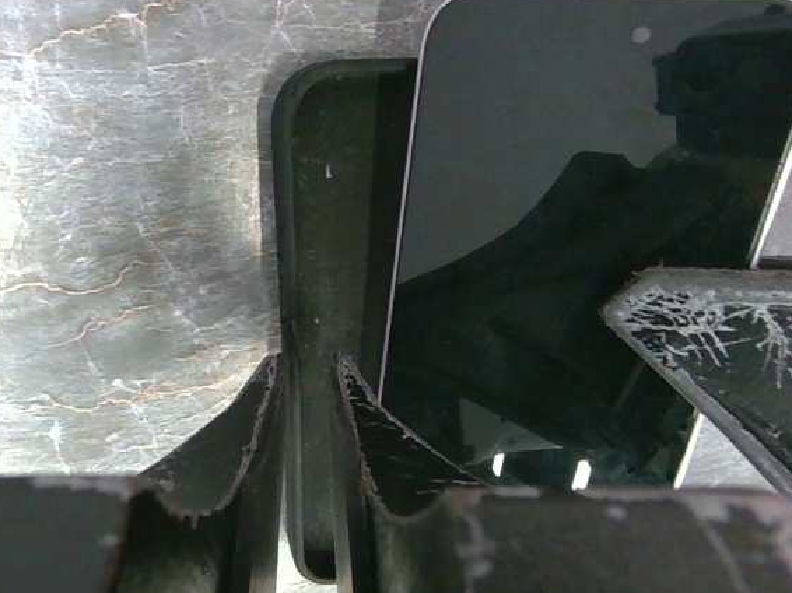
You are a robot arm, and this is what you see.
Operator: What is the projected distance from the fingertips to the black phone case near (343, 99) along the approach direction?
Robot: around 4.6 centimeters
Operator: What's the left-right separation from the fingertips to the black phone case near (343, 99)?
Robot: right by 0.9 centimeters
